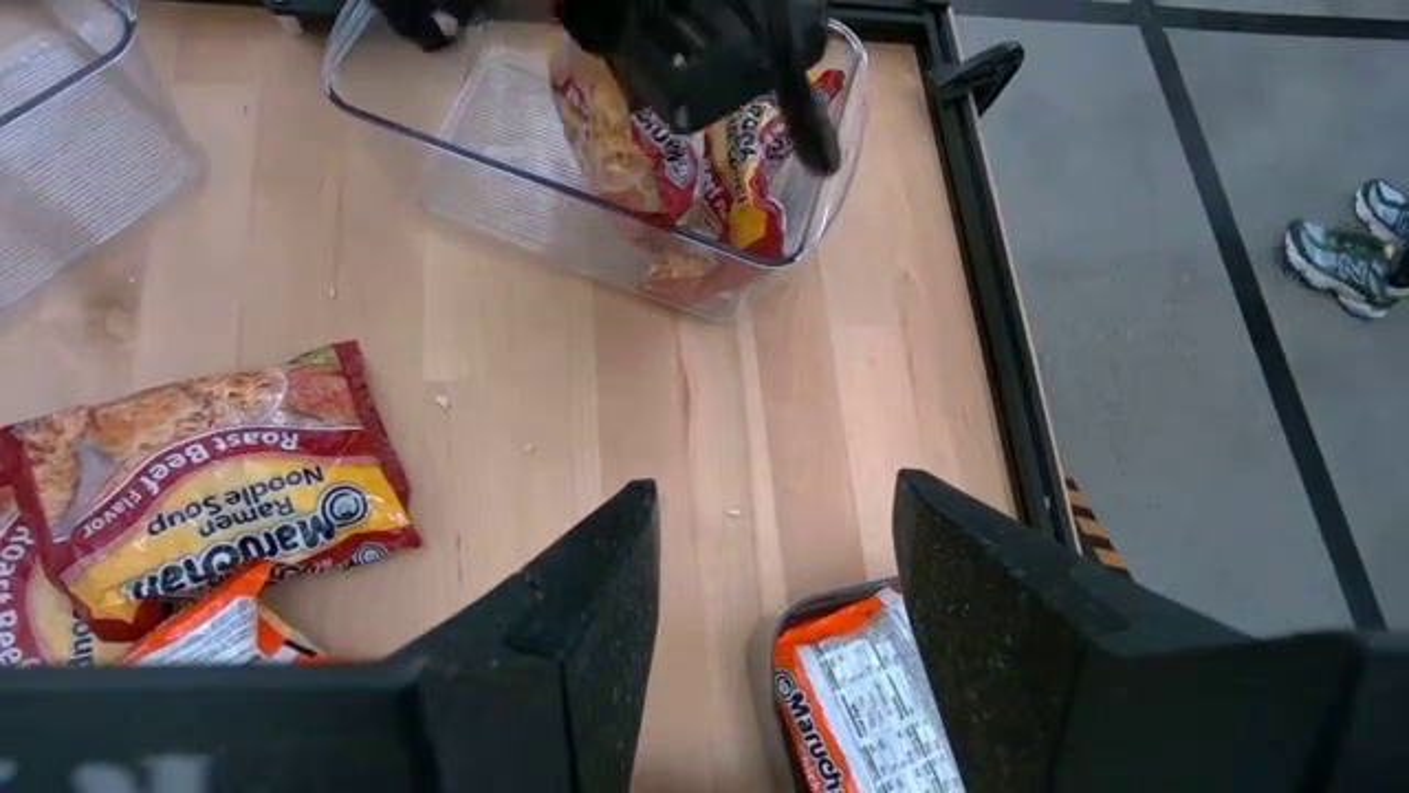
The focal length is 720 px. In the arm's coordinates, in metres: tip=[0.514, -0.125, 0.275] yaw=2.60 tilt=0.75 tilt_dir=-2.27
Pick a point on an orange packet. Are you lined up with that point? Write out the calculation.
Orange packet: at (857, 705)
Where the gripper would land, going straight down: (640, 628)
Error right in the image ≈ 0.087 m
Error up in the image ≈ -0.034 m
Image right, in the arm's axes = (cos(yaw), sin(yaw)) = (cos(2.60), sin(2.60)) = (-0.857, 0.516)
Image up, in the arm's axes = (-sin(yaw), cos(yaw)) = (-0.516, -0.857)
Move = error right × image right + error up × image up = 0.087 × (-0.857, 0.516) + (-0.034) × (-0.516, -0.857) = (-0.057, 0.074) m
Target = tip + move = (0.514, -0.125) + (-0.057, 0.074) = (0.457, -0.051) m
Length of the move = √((-0.057)² + 0.074²) = 0.093 m
Lined up (within 0.02 m)? 0.093 ≥ 0.02, so no
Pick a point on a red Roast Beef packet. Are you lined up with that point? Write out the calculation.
Red Roast Beef packet: at (210, 485)
Where the gripper would land, going straight down: (640, 628)
Error right in the image ≈ -0.188 m
Error up in the image ≈ 0.050 m
Image right, in the arm's axes = (cos(yaw), sin(yaw)) = (cos(2.60), sin(2.60)) = (-0.857, 0.516)
Image up, in the arm's axes = (-sin(yaw), cos(yaw)) = (-0.516, -0.857)
Move = error right × image right + error up × image up = -0.188 × (-0.857, 0.516) + 0.050 × (-0.516, -0.857) = (0.135, -0.140) m
Target = tip + move = (0.514, -0.125) + (0.135, -0.140) = (0.649, -0.265) m
Length of the move = √(0.135² + (-0.140)²) = 0.194 m
Lined up (within 0.02 m)? 0.194 ≥ 0.02, so no
